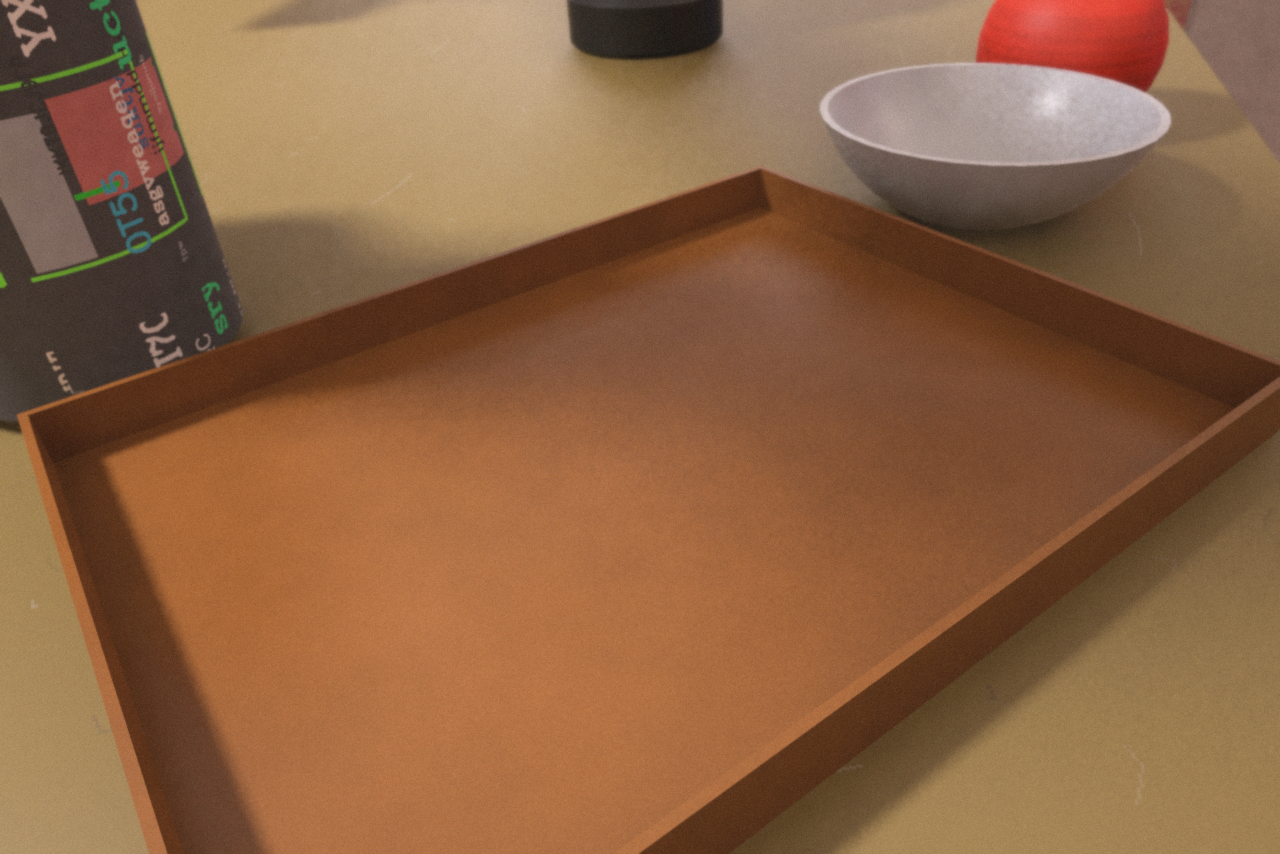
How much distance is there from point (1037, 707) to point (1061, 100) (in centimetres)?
29.8

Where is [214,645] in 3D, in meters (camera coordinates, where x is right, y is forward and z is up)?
(-0.091, 0.197, -0.047)

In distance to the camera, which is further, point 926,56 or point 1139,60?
point 926,56

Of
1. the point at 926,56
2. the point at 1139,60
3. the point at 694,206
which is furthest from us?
the point at 926,56

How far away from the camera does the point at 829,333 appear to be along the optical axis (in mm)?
289

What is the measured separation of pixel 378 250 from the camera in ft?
1.20

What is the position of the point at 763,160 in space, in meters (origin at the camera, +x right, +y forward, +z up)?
(0.057, 0.424, 0.122)

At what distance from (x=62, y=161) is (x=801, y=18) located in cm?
53.2

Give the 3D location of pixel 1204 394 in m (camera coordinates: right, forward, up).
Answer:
(0.153, 0.251, 0.009)

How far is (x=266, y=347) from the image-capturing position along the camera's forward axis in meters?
0.28

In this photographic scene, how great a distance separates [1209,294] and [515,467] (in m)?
0.23

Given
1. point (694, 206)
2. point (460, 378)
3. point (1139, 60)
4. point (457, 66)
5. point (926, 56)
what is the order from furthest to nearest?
point (457, 66) → point (926, 56) → point (1139, 60) → point (694, 206) → point (460, 378)

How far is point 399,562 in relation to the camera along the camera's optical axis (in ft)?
0.70

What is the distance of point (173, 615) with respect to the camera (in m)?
0.20

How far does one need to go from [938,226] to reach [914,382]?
0.12 m

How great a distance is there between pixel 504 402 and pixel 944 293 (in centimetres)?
15.0

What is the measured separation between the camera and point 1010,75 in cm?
39.5

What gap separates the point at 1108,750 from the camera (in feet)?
0.55

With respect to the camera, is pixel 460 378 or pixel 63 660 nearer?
pixel 63 660

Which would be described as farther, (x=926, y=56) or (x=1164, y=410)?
(x=926, y=56)

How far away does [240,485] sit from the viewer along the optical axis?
0.793 feet

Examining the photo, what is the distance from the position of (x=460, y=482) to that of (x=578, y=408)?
43 millimetres

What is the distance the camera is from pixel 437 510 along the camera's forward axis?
0.23 metres
